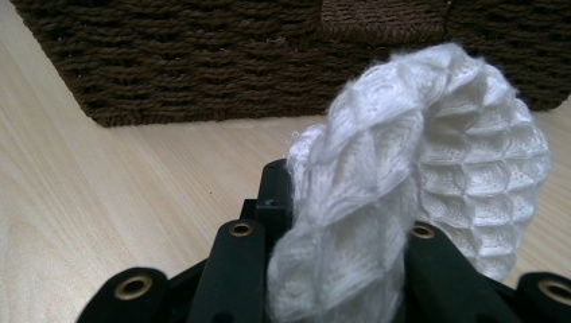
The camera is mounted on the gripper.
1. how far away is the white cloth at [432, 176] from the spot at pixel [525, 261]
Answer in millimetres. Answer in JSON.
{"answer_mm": 117}
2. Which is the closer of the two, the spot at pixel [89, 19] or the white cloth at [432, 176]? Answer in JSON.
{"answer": "white cloth at [432, 176]"}
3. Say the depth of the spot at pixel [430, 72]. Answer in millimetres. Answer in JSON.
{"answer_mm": 73}
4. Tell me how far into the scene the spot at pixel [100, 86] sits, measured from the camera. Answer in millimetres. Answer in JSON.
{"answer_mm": 178}
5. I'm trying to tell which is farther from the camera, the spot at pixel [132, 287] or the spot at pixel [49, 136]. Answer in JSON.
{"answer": "spot at pixel [49, 136]"}
